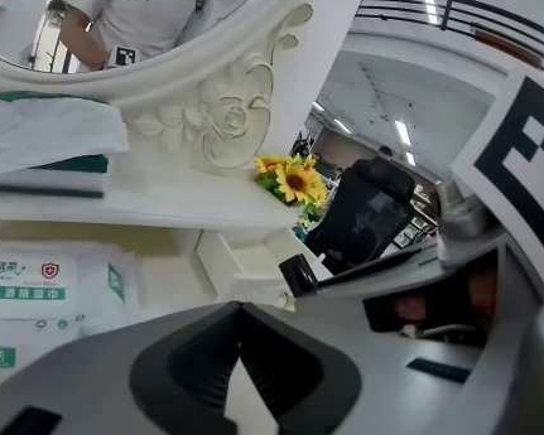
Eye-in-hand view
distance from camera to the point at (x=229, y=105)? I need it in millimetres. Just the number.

241

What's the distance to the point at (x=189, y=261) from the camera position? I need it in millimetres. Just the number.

245

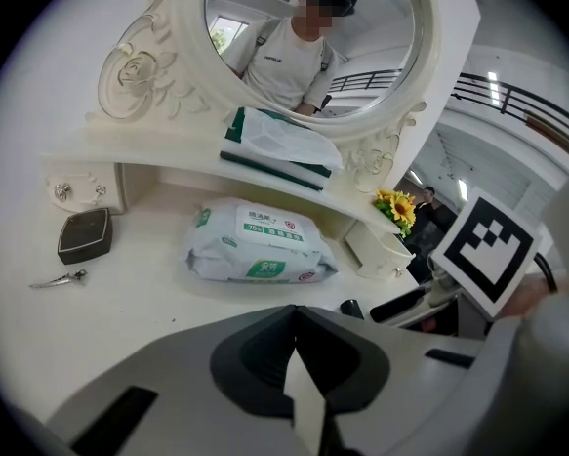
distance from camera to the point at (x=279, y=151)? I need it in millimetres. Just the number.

173

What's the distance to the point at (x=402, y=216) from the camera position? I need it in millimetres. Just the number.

338

